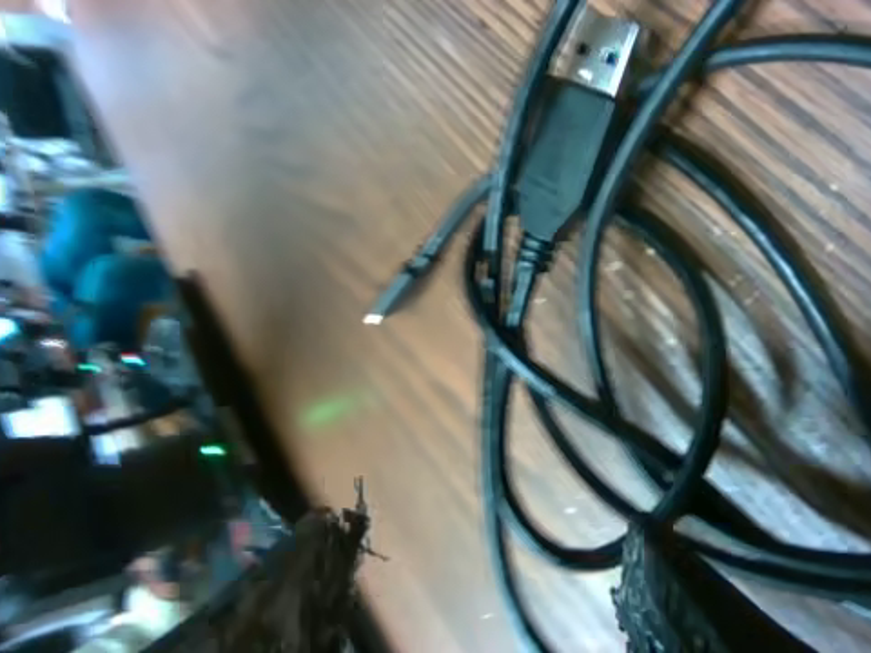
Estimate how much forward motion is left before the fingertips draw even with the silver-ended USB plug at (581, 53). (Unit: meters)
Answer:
0.055
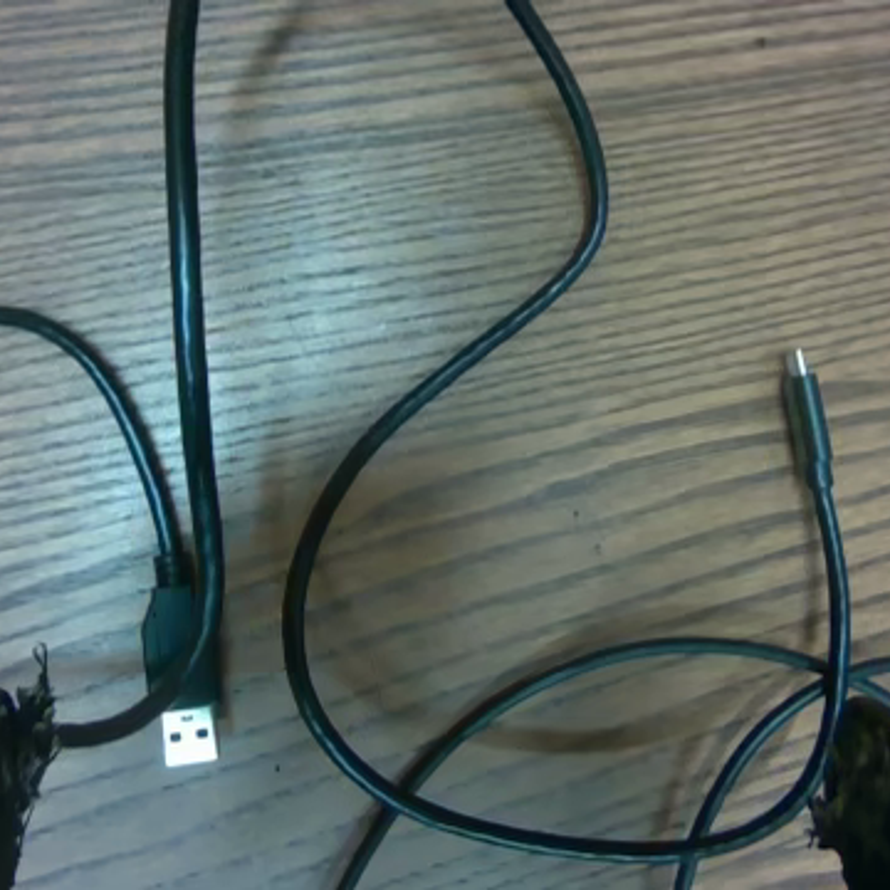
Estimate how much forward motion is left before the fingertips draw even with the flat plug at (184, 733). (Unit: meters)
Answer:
0.066
